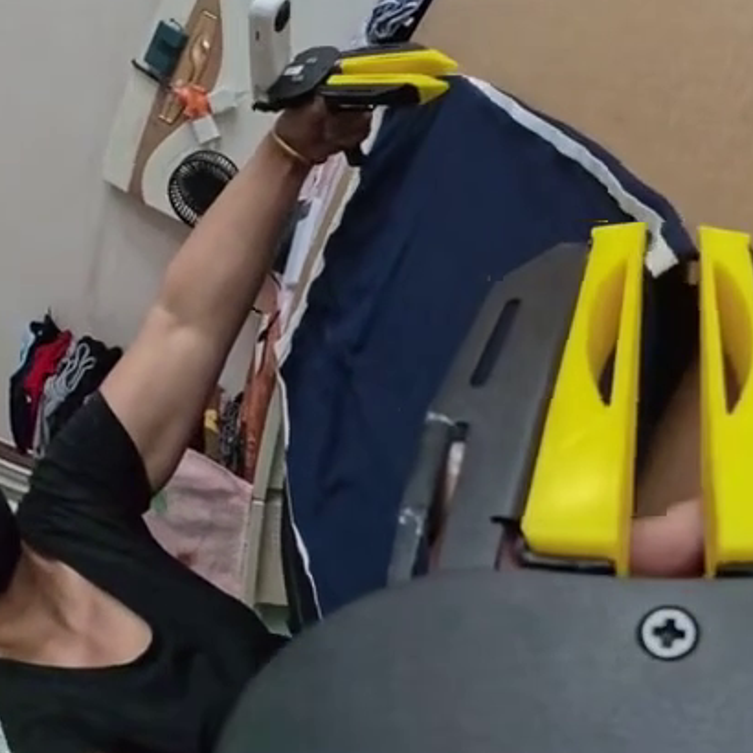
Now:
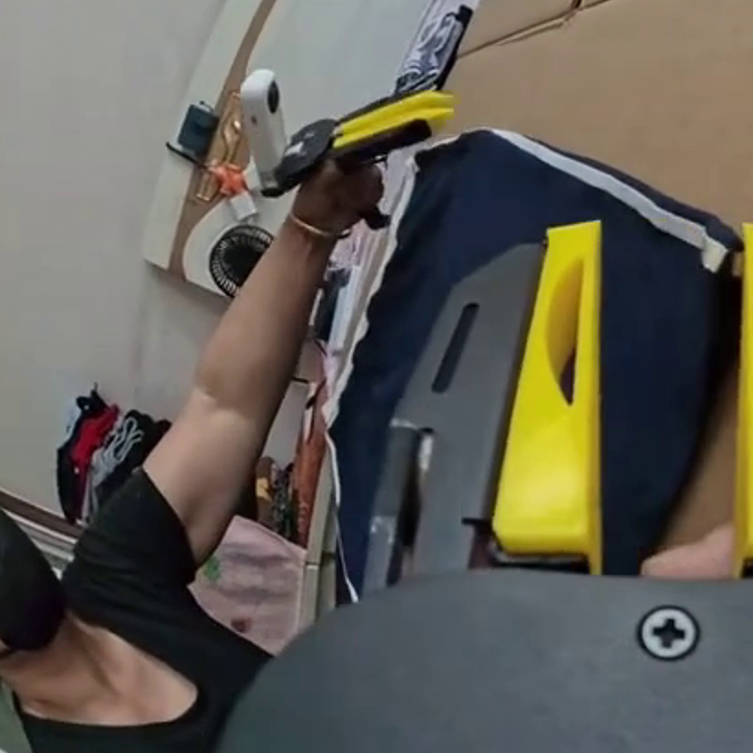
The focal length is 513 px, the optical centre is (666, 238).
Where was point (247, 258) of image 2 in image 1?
[206, 183]
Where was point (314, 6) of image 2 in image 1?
out of view
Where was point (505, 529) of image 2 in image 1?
moved
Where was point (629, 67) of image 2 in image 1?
[617, 29]
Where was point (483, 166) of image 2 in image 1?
[455, 115]
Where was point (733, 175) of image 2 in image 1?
[718, 163]
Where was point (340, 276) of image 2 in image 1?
[302, 207]
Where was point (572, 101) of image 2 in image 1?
[553, 57]
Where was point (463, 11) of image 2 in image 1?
out of view
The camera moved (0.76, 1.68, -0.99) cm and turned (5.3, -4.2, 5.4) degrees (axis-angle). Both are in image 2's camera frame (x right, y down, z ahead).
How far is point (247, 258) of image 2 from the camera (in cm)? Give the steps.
In image 1: (206, 183)
Lens distortion: too large to triangulate
Depth ≈ 116.7 cm
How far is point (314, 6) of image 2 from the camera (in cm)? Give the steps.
In image 1: out of view, so can't triangulate
Depth ≈ 143.4 cm
